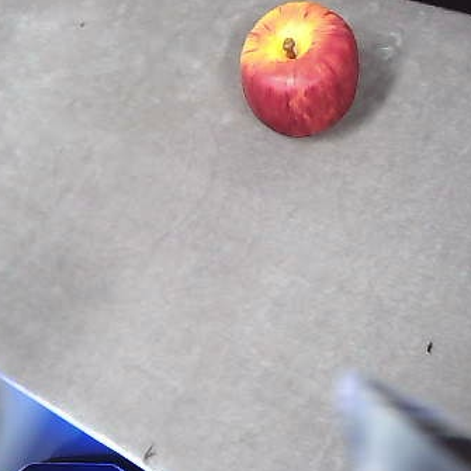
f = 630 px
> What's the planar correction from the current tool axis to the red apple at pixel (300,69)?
right by 71 millimeters; up by 45 millimeters
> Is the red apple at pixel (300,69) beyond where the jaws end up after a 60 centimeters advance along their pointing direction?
no
